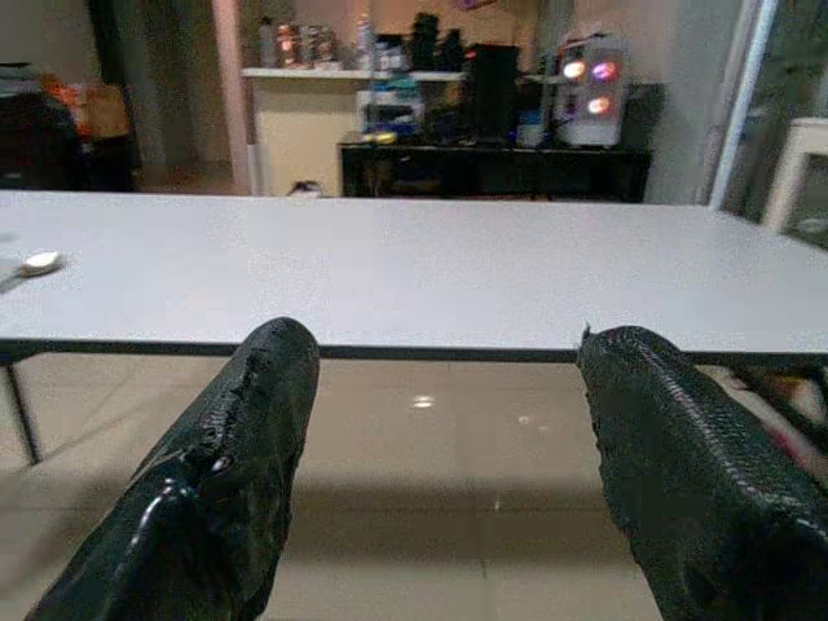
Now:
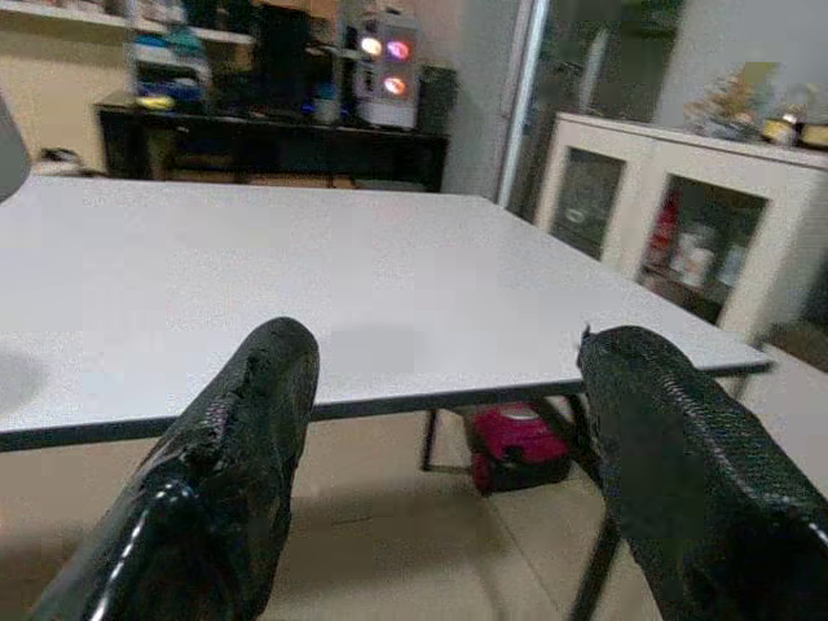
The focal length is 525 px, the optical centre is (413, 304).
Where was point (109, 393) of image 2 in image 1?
[438, 337]
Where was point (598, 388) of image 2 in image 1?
on the gripper
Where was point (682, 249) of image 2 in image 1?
out of view
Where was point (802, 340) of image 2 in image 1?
out of view
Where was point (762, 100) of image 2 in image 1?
out of view
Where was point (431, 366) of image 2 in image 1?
[682, 339]
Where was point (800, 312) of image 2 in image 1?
out of view
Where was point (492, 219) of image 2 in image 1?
[717, 225]
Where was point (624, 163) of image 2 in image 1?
out of view
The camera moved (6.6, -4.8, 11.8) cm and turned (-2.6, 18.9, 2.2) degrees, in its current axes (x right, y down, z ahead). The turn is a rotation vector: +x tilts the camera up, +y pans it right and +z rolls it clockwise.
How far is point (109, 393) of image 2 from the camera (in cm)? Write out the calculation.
In image 1: (438, 337)
Lens distortion: small
Without the rotation = (438, 337) rotated by (2.6, -18.9, -2.2) degrees = (262, 316)
Shift in x = 262 - 109 = 153 px
Pixels from centre = 262 - 413 = -151 px
Depth = (focal length * move right - pixels from centre * move ahead) / shift = (525 * 6.6 - (-151) * 11.8) / 153 = (3465 - (-1781.8)) / 153 = 5246.8 / 153 = 34.3 cm
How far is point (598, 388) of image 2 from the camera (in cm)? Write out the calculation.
In image 1: it moves with the camera, so can't triangulate
Depth by eye ≈ 9.5 cm
